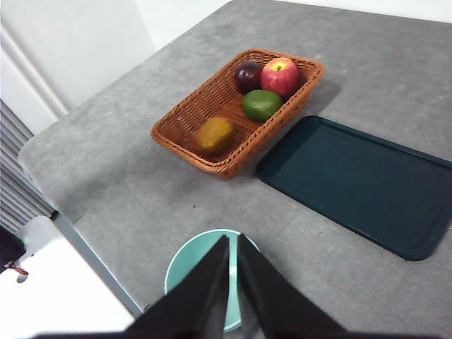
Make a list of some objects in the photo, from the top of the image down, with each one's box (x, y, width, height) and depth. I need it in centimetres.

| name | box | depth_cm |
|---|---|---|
| brown wicker basket | [151, 48, 173, 130] | 62.3 |
| red apple | [261, 57, 40, 43] | 55.0 |
| dark purple fruit | [234, 61, 29, 33] | 59.1 |
| green avocado | [242, 90, 41, 31] | 54.3 |
| dark green tray | [257, 116, 195, 145] | 43.0 |
| yellow fruit | [195, 117, 39, 38] | 52.2 |
| mint green bowl | [164, 229, 78, 103] | 40.5 |

